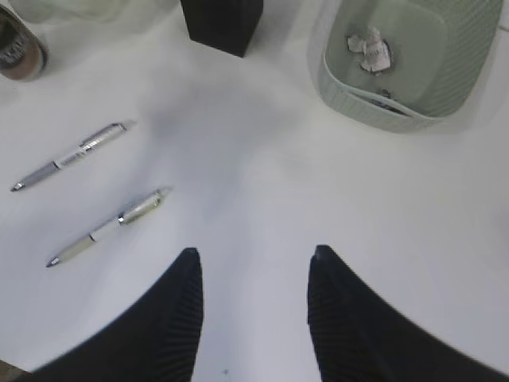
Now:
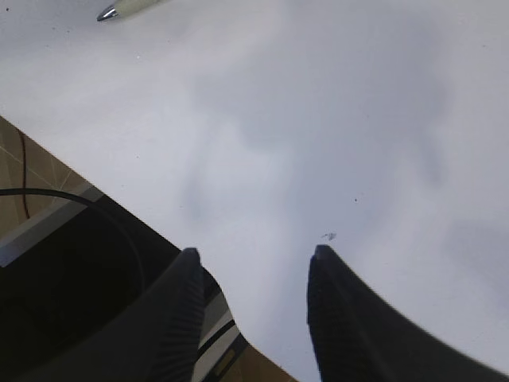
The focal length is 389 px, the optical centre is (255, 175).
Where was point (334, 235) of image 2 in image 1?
[228, 369]
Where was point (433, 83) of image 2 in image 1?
[261, 260]
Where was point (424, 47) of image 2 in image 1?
[250, 242]
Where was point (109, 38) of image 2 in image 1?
[53, 276]
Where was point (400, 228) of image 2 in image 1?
[266, 354]
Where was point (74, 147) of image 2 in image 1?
[35, 359]
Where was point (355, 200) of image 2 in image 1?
[236, 343]
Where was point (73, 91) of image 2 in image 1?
[30, 319]
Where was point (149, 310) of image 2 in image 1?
on the gripper
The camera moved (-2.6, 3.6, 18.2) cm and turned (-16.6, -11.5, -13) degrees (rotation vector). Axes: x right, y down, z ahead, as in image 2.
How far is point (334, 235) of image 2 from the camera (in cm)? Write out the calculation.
In image 1: (228, 369)
Lens distortion: small
Corrected for the turn = (228, 369) rotated by (16.6, 11.5, 13) degrees = (278, 242)
Shift in x = 278 − 334 = -56 px
Pixels from centre = 278 − 255 = 23 px
Depth = (focal length × move right − pixels from centre × move ahead) / shift = (389 × (-2.6) − 23 × 18.2) / (-56) = (-1011.4 − 418.6) / (-56) = -1430 / (-56) = 25.5 cm
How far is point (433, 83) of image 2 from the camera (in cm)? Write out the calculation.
In image 1: (261, 260)
Lens distortion: small
Corrected for the turn = (261, 260) rotated by (16.6, 11.5, 13) degrees = (333, 155)
Shift in x = 333 − 433 = -100 px
Pixels from centre = 333 − 255 = 78 px
Depth = (focal length × move right − pixels from centre × move ahead) / shift = (389 × (-2.6) − 78 × 18.2) / (-100) = (-1011.4 − 1419.6) / (-100) = -2431 / (-100) = 24.3 cm
